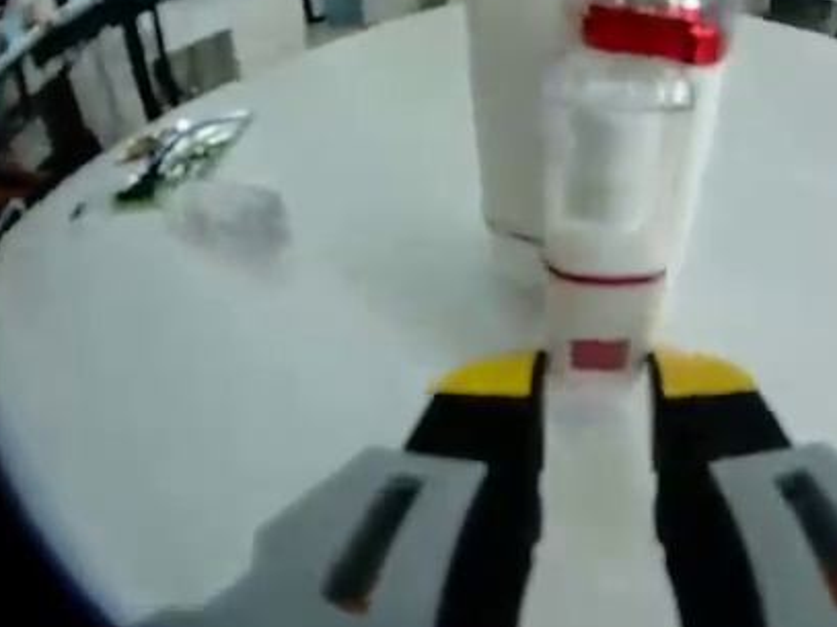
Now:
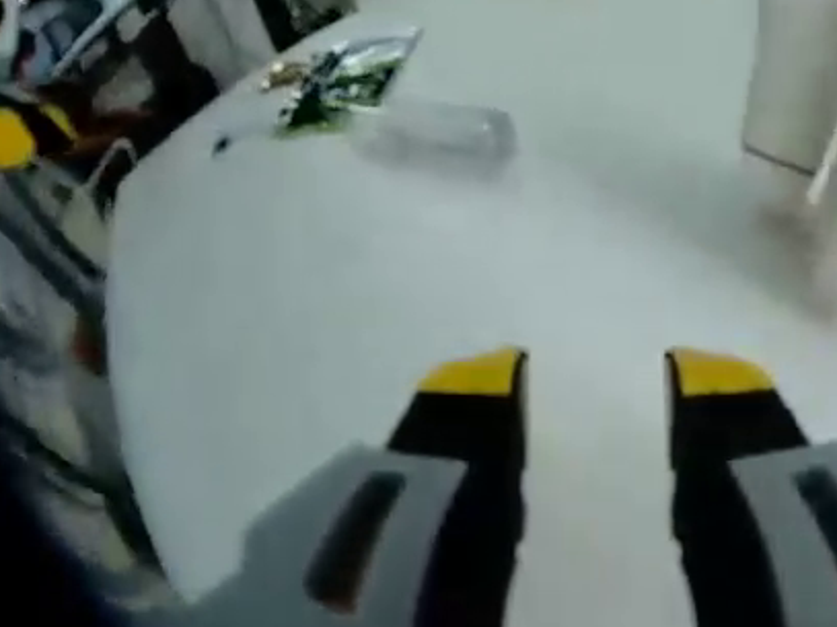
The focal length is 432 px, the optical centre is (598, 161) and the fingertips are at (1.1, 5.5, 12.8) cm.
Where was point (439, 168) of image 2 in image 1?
[226, 251]
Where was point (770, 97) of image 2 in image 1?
[493, 158]
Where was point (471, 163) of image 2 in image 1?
[251, 246]
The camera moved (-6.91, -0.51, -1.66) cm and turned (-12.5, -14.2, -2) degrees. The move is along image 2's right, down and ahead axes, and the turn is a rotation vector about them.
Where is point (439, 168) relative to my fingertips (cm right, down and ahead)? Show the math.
Match in image 1: (226, 251)
Lens distortion: too large to triangulate
Estimated depth ≈ 25.1 cm
Right of the camera ≈ -9.7 cm
Down from the camera ≈ 0.5 cm
From the fingertips = (right, down, depth) − fingertips = (-9.7, 0.5, 25.1) − (1.1, 5.5, 12.8) = (-10.8, -5.0, 12.3) cm
Would closing now pinch that exact spot? no
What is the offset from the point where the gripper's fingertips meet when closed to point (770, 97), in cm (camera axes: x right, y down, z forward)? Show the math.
Match in image 1: (493, 158)
Lens distortion: too large to triangulate
Estimated depth ≈ 16.2 cm
Right of the camera ≈ 6.9 cm
Down from the camera ≈ -2.5 cm
From the fingertips = (right, down, depth) − fingertips = (6.9, -2.5, 16.2) − (1.1, 5.5, 12.8) = (5.8, -8.0, 3.4) cm
Would closing now pinch that exact spot? no
